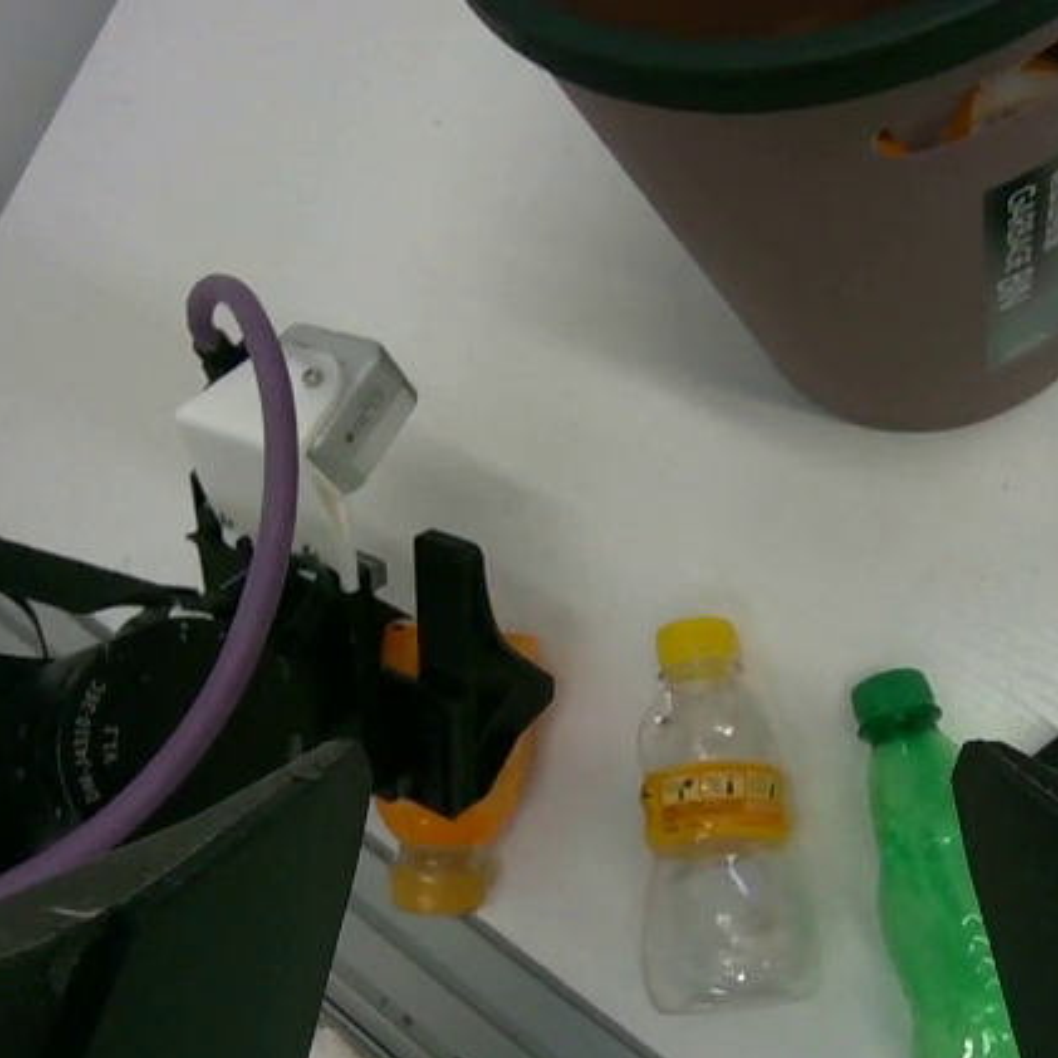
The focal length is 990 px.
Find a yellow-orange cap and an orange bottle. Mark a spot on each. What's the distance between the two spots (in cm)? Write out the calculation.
Yellow-orange cap: pixel (699, 639), depth ~ 38.6 cm
Orange bottle: pixel (443, 873), depth ~ 39.2 cm
Gap across the image ~ 13.8 cm
Depth gap = 39.2 - 38.6 = 0.6 cm
Total distance = sqrt(gap across the image**2 + depth gap**2) = sqrt(13.8**2 + 0.6**2) = 13.8 cm
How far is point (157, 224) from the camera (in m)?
0.573
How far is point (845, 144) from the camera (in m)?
0.200
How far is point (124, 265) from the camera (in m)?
0.577
